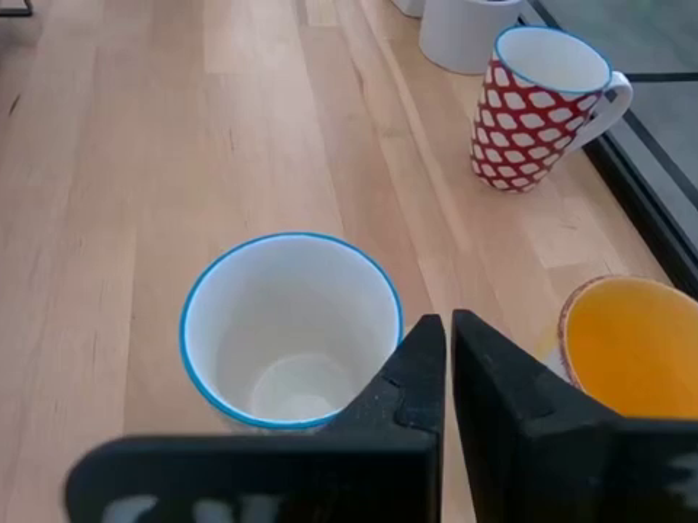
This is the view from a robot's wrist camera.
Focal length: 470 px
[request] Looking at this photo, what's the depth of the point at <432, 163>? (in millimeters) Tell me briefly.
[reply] Looking through the camera, the point at <432, 163> is about 397 mm away.
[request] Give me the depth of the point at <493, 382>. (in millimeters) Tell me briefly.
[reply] The range from the camera to the point at <493, 382> is 69 mm.
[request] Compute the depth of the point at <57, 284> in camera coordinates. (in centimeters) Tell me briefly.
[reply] From the lens, the point at <57, 284> is about 30.4 cm away.
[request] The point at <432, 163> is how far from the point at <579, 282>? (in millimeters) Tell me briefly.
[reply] Measured point to point, the point at <579, 282> and the point at <432, 163> are 153 mm apart.
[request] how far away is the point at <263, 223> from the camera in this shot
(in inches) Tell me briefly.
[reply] The distance between the lens and the point at <263, 223> is 13.6 in.
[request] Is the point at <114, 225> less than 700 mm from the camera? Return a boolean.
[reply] true
